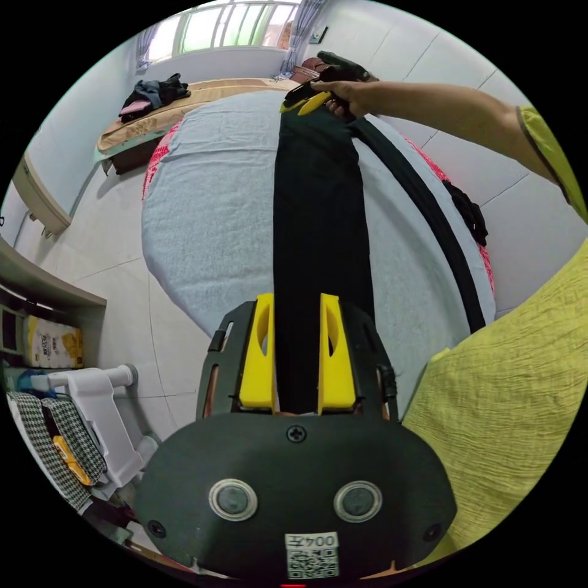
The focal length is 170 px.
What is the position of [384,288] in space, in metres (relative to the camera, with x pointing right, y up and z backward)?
(0.132, 0.017, -0.241)

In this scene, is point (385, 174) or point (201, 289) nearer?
point (201, 289)

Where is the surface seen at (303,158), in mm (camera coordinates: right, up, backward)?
(10, 268, -263)

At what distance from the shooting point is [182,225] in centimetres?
18.1

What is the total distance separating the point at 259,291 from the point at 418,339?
0.261 meters

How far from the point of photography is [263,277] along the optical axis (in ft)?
0.640

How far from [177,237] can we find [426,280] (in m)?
0.418

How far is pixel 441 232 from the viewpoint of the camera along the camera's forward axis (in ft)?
1.128

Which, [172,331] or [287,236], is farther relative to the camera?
[172,331]

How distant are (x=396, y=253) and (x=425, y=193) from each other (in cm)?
34.4

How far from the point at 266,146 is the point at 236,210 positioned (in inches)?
7.57

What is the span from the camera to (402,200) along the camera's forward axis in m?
0.329

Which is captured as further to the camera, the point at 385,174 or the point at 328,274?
the point at 385,174

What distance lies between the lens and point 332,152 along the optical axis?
0.289 meters

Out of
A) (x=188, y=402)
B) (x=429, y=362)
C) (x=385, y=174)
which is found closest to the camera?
(x=429, y=362)

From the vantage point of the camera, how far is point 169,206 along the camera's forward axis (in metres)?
0.181

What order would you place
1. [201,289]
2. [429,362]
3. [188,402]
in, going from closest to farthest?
1. [201,289]
2. [429,362]
3. [188,402]

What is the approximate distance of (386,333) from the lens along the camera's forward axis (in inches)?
8.80

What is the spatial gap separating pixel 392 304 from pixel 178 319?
1046mm

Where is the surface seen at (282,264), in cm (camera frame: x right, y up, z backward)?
(-1.9, 4.2, -20.5)

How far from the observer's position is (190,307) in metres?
0.166

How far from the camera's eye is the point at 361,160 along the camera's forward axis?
0.329 m

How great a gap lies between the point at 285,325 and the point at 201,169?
283mm
